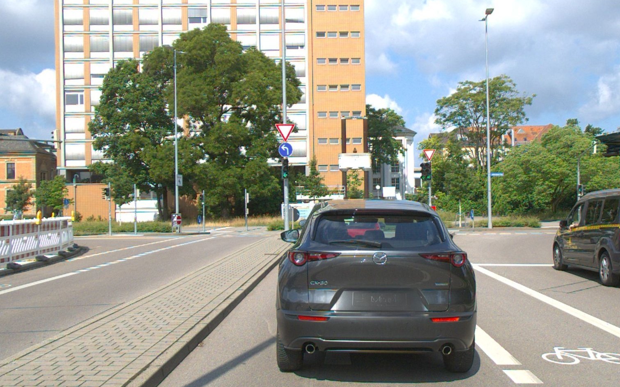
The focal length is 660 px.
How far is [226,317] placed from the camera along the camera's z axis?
28.6 feet

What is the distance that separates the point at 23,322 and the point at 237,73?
59.7 metres

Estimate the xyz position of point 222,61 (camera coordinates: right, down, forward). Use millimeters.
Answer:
(-8606, -12495, 66198)

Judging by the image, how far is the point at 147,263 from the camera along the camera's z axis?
702 inches

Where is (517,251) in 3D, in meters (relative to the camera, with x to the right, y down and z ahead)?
(6.60, 1.76, 20.77)

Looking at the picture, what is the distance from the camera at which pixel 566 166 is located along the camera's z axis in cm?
5471

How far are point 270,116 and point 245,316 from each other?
67.2 m

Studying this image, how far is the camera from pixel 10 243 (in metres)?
16.8

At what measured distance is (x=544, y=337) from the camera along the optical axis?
7.63m

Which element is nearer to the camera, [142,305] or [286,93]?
[142,305]

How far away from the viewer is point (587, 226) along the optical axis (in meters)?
13.5

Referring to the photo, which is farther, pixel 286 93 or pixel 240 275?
pixel 286 93

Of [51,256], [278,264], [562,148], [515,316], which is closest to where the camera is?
[515,316]

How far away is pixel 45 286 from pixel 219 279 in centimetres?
388

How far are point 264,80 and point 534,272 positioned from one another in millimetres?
57617

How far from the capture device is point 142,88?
64.9 metres

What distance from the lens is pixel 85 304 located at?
10234 mm

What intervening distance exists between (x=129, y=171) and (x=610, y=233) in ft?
200

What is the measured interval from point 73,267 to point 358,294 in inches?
555

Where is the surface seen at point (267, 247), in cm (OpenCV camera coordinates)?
(-128, 159, 2031)

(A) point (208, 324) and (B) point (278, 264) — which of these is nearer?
(A) point (208, 324)

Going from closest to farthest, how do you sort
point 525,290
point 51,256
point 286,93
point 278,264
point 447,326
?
point 447,326
point 525,290
point 278,264
point 51,256
point 286,93

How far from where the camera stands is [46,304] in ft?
34.5
